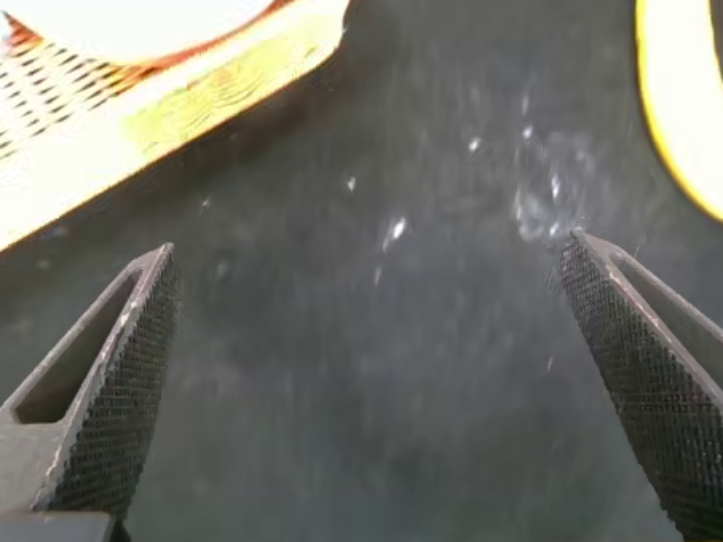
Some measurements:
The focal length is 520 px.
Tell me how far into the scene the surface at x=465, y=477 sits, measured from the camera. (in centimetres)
27.4cm.
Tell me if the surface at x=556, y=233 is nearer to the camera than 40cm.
Yes.
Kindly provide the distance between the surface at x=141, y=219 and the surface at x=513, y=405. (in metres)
0.219m.
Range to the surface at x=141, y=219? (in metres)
0.248m.
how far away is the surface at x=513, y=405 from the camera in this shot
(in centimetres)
28.6cm.
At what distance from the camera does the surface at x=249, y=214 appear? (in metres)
0.262m.
